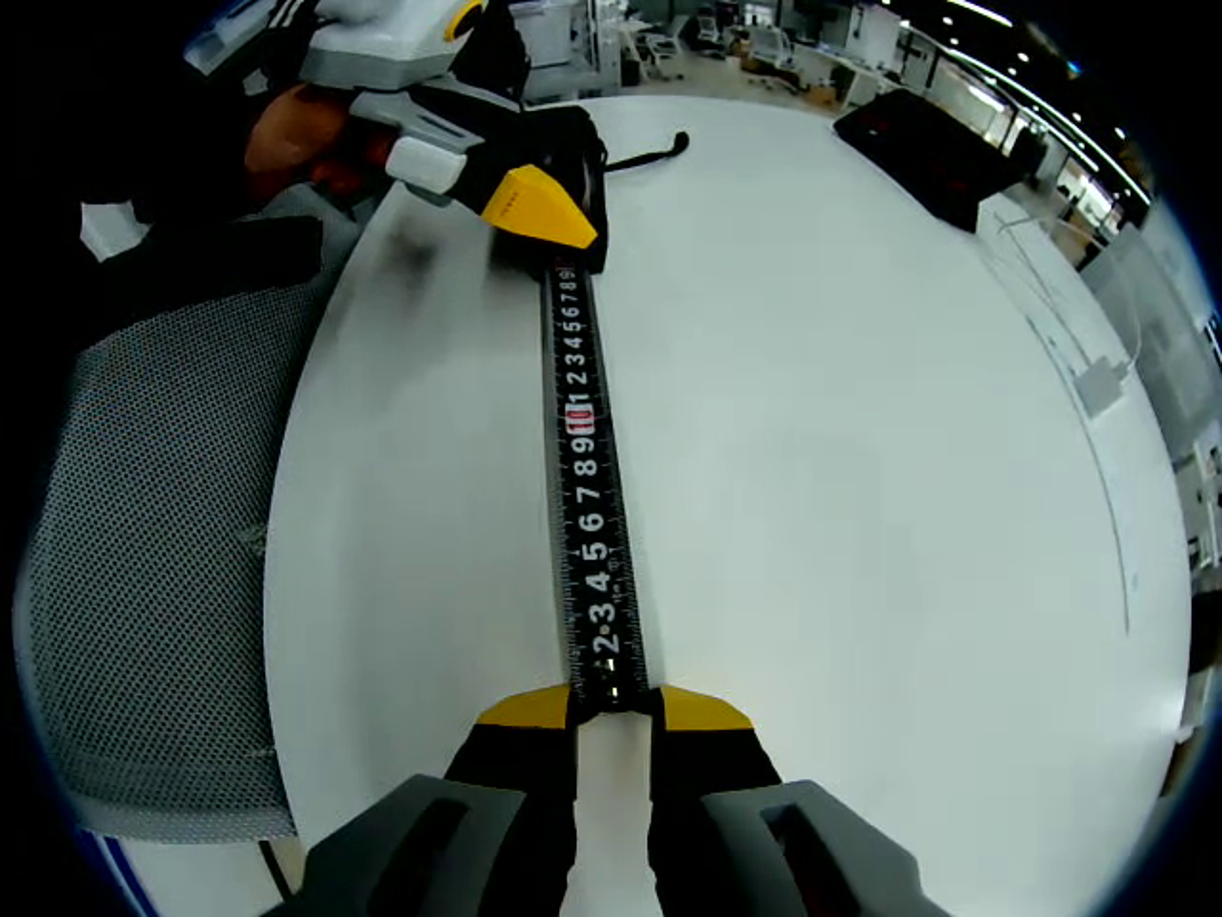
Before I do anything, I need to know how wide the tape measure at pixel (596, 583) is. I need it in cm.
2.1
Compute the depth of the tape measure at pixel (596, 583) in camera coordinates. I need it in cm.
11.7
